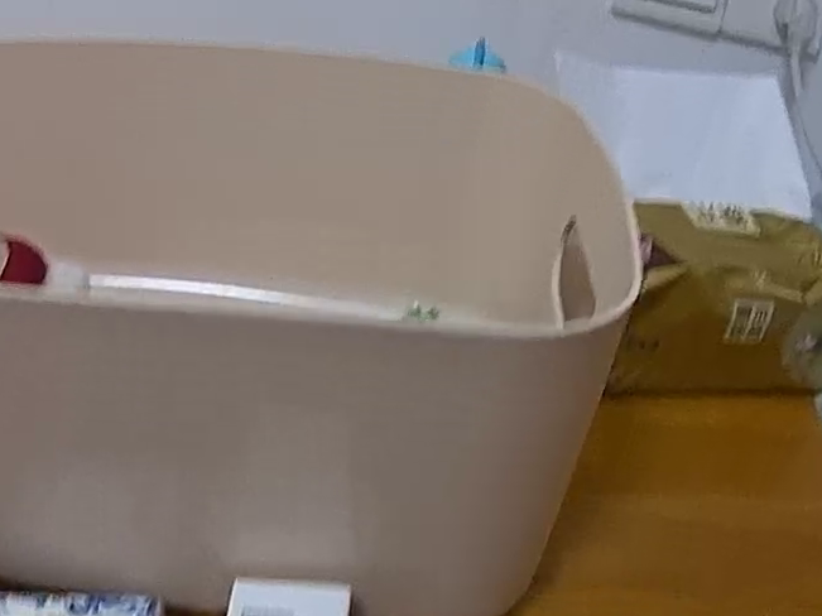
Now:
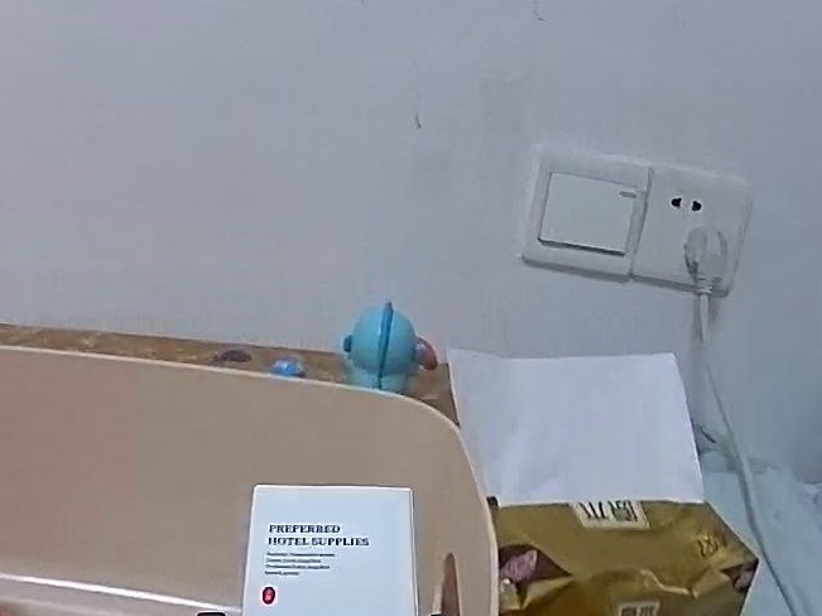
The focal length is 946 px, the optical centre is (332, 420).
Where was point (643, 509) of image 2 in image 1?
[753, 217]
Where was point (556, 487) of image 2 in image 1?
[667, 189]
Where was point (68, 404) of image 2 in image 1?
[167, 94]
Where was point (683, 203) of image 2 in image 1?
out of view
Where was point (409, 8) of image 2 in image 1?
out of view
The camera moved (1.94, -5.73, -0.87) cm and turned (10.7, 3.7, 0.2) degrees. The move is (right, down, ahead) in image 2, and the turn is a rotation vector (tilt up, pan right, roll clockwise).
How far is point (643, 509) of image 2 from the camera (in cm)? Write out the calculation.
Same point in image 1: (753, 217)
Lens distortion: too large to triangulate
Depth ≈ 41.3 cm
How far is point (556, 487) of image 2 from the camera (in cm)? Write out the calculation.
Same point in image 1: (667, 189)
Lens distortion: too large to triangulate
Depth ≈ 42.1 cm
